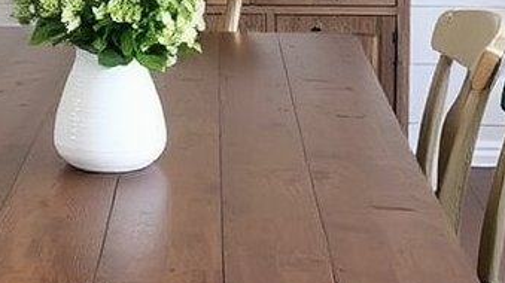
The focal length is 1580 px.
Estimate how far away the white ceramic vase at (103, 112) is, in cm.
249.4
